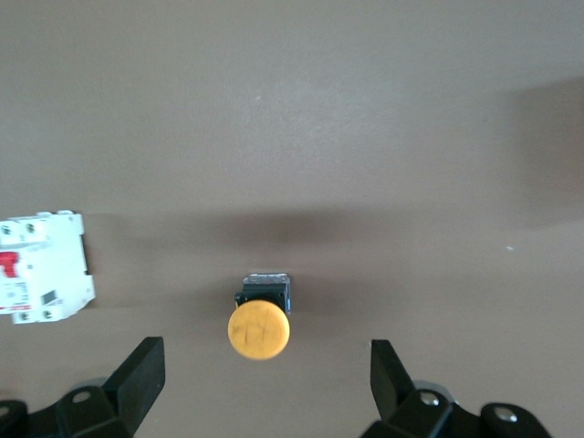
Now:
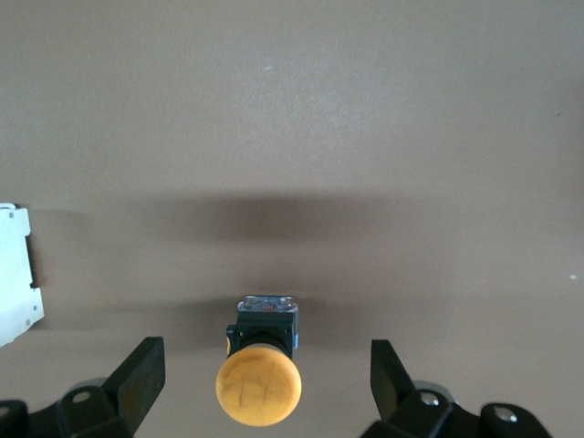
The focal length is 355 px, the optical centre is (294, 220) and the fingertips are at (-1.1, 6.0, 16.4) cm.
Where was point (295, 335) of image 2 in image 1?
[287, 299]
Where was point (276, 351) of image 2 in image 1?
[270, 303]
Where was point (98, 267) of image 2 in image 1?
[136, 257]
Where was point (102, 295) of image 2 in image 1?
[140, 278]
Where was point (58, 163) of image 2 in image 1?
[103, 178]
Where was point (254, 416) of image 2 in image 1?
[256, 350]
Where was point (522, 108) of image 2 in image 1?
[457, 117]
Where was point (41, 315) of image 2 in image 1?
[93, 295]
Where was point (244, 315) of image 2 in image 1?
[248, 286]
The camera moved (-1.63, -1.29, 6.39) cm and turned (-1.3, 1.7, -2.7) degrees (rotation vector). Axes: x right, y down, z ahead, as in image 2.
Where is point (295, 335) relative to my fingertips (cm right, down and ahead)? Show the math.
Same point in image 1: (287, 299)
Lens distortion: small
Corrected for the turn = (287, 299) rotated by (1.3, -1.7, 2.7) degrees = (273, 290)
Disparity in y = 290 − 335 = -45 px
Pixels from centre = 290 − 220 = 70 px
Depth = (focal length × move down − pixels from centre × move ahead) ÷ disparity = (355 × (-1.29) − 70 × 6.39) ÷ (-45) = (-457.95 − 447.3) ÷ (-45) = -905.25 ÷ (-45) = 20.1 cm
Right of the camera = (x − centre x) × depth ÷ focal length = (295 − 294) × 20.1 ÷ 355 = 0.1 cm
Down from the camera = (y − centre y) × depth ÷ focal length = (335 − 220) × 20.1 ÷ 355 = 6.5 cm
From the fingertips = (right, down, depth) − fingertips = (0.1, 6.5, 20.1) − (-1.1, 6.0, 16.4) = (1.2, 0.5, 3.7) cm
Would the fingertips close on that exact spot? no
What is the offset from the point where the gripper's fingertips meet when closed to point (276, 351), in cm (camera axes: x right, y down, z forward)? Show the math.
Same point in image 1: (270, 303)
Lens distortion: small
Corrected for the turn = (270, 303) rotated by (1.3, -1.7, 2.7) degrees = (256, 293)
Disparity in y = 293 − 351 = -58 px
Pixels from centre = 293 − 220 = 73 px
Depth = (focal length × move down − pixels from centre × move ahead) ÷ disparity = (355 × (-1.29) − 73 × 6.39) ÷ (-58) = (-457.95 − 466.47) ÷ (-58) = -924.42 ÷ (-58) = 15.9 cm
Right of the camera = (x − centre x) × depth ÷ focal length = (276 − 294) × 15.9 ÷ 355 = -0.8 cm
Down from the camera = (y − centre y) × depth ÷ focal length = (351 − 220) × 15.9 ÷ 355 = 5.9 cm
From the fingertips = (right, down, depth) − fingertips = (-0.8, 5.9, 15.9) − (-1.1, 6.0, 16.4) = (0.3, -0.1, -0.5) cm
Would the fingertips close on that exact spot? yes
